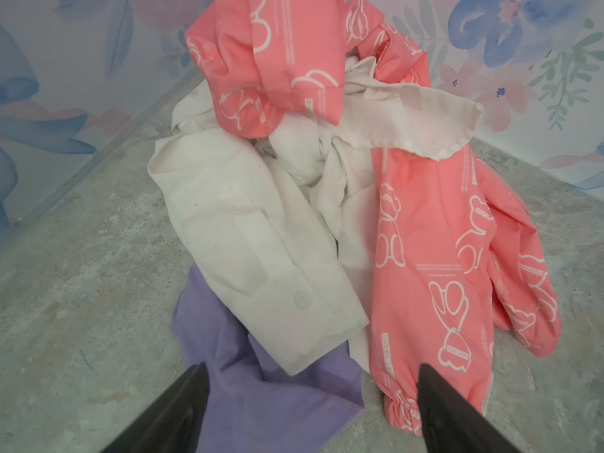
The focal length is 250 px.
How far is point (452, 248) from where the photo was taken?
21.5 centimetres

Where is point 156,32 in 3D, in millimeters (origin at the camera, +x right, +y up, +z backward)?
(-196, 245, -355)

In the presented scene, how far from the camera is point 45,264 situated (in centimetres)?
23.2

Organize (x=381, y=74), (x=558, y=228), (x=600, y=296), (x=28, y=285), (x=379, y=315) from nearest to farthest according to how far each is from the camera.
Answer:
(x=379, y=315), (x=28, y=285), (x=381, y=74), (x=600, y=296), (x=558, y=228)

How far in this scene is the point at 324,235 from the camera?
23.4cm

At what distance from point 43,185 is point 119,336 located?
0.206 metres

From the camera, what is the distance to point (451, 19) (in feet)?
1.148

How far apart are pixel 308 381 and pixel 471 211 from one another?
0.198 meters

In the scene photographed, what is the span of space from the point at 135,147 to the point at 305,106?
8.84 inches

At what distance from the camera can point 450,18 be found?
35.0 cm

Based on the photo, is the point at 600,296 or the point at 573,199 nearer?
the point at 600,296

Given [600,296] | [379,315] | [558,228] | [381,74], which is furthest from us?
[558,228]

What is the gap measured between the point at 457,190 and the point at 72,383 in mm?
352

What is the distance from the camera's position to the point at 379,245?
0.684 feet

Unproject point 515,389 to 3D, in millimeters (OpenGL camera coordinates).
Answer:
(221, -158, -249)

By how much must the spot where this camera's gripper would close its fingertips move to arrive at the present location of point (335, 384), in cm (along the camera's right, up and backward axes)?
(2.5, -6.7, -10.9)

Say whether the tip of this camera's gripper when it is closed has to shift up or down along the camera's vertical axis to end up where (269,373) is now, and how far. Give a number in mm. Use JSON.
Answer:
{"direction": "down", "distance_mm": 44}

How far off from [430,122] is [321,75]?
11.2cm

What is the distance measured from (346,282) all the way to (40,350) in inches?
9.79

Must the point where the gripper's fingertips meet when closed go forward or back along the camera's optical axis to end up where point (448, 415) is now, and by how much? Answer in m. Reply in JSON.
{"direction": "back", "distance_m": 0.024}

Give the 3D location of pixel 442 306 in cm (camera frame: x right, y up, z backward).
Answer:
(11.5, -6.2, -20.2)

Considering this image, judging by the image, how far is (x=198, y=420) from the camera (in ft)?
0.281

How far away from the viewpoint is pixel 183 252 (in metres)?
0.256

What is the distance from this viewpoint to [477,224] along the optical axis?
0.223 meters

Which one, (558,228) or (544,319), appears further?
(558,228)

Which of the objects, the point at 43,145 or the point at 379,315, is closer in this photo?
the point at 379,315

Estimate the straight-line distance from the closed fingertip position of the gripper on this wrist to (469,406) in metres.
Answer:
0.051
